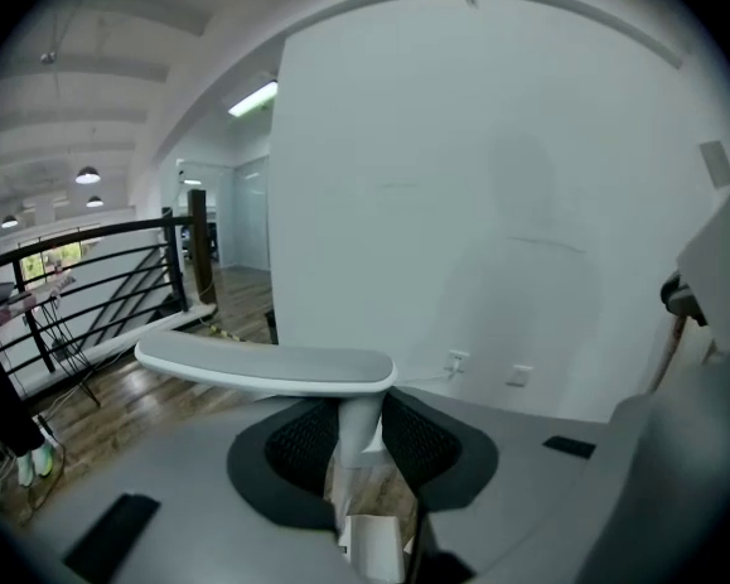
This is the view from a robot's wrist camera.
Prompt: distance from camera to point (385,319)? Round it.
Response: 0.79 m

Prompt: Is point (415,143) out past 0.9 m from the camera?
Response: no

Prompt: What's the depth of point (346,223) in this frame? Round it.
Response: 0.75 m

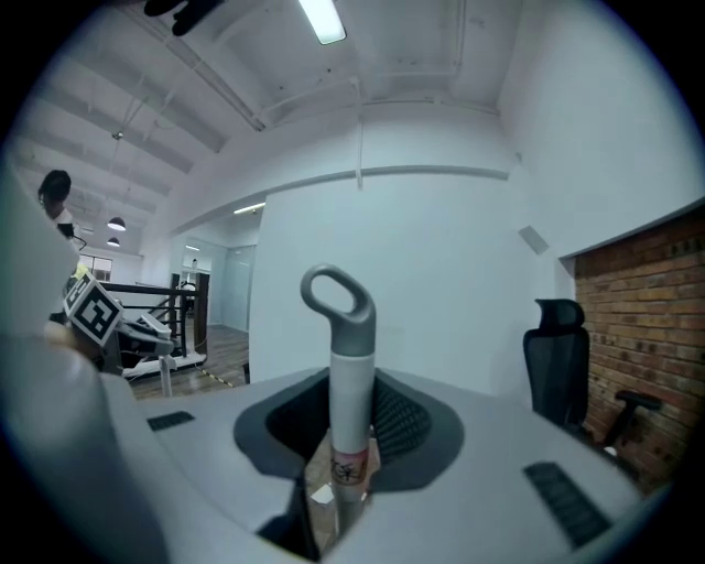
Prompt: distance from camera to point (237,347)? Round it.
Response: 2.60 m

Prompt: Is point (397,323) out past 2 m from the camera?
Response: no

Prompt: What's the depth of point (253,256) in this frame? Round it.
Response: 3.85 m

